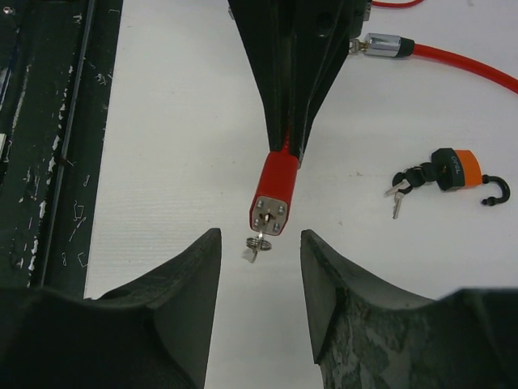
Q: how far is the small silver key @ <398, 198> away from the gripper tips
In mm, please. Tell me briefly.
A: Measured from the fingertips, the small silver key @ <398, 198> is 236 mm away.
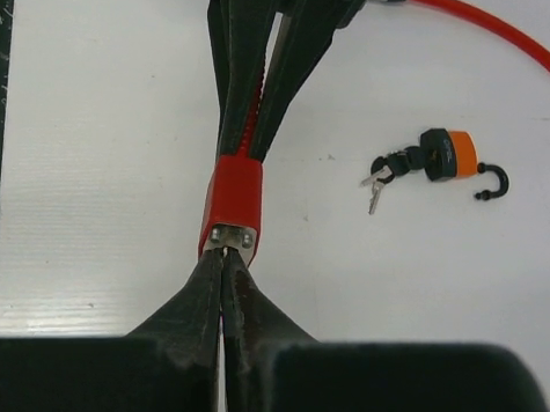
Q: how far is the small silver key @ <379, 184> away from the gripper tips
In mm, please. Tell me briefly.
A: Measured from the fingertips, the small silver key @ <379, 184> is 281 mm away.
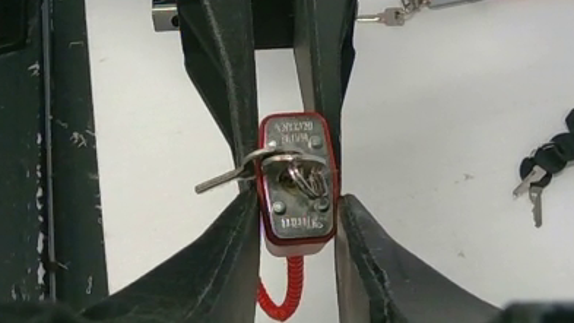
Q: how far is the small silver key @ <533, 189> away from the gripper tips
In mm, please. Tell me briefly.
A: Measured from the fingertips, the small silver key @ <533, 189> is 307 mm away.
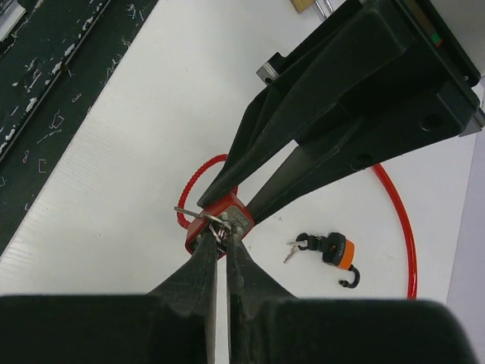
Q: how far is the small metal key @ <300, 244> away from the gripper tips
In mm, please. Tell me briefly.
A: Measured from the fingertips, the small metal key @ <300, 244> is 310 mm away.
